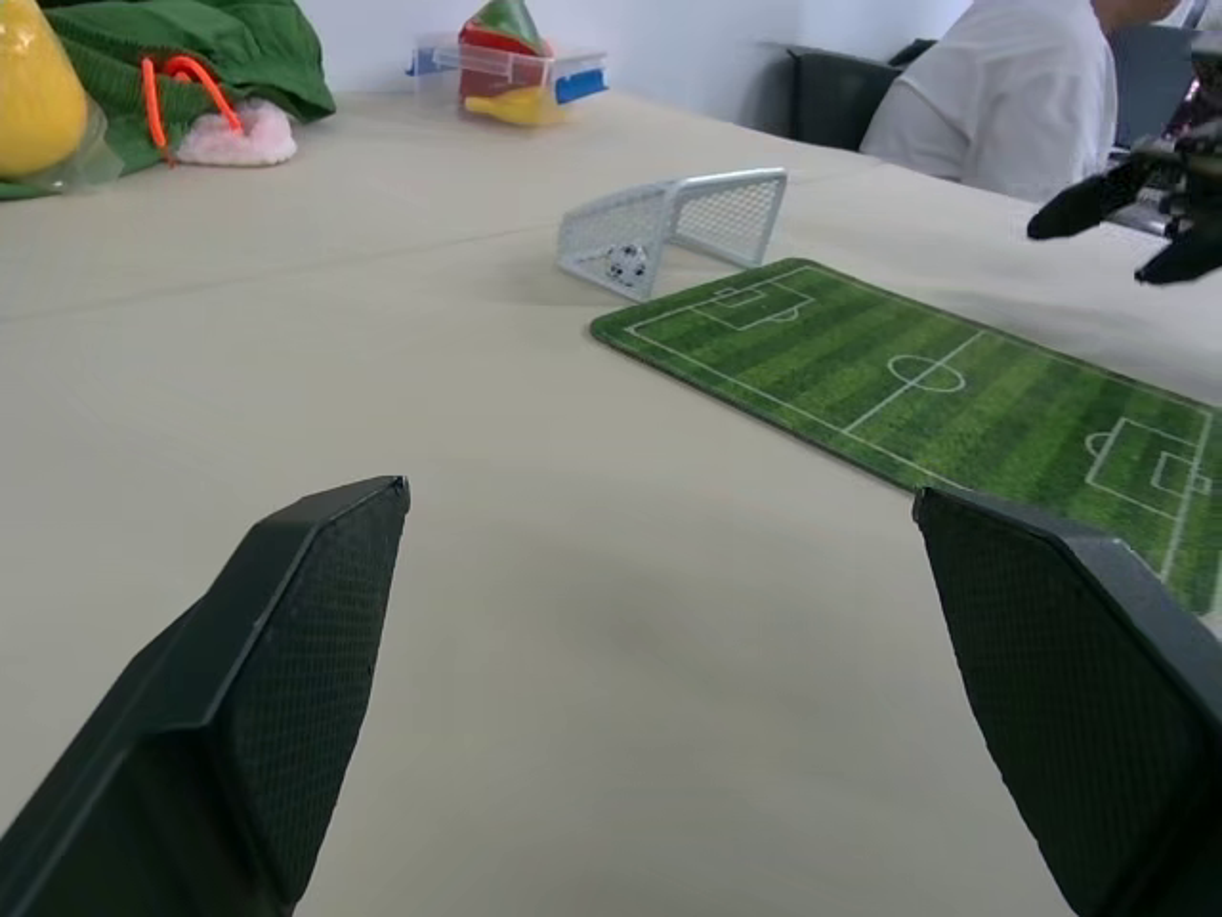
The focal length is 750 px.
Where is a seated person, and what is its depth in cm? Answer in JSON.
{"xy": [1005, 96], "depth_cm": 107.7}
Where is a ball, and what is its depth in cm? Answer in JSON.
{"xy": [619, 270], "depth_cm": 35.7}
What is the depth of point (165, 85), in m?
0.427
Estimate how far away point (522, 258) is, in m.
0.390
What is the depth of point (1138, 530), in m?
0.242
